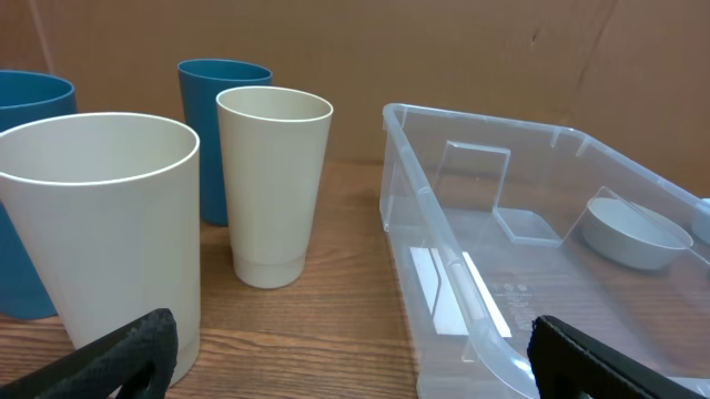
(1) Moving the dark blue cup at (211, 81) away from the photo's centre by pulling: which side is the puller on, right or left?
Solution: left
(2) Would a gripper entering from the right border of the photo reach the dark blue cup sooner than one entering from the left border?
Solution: no
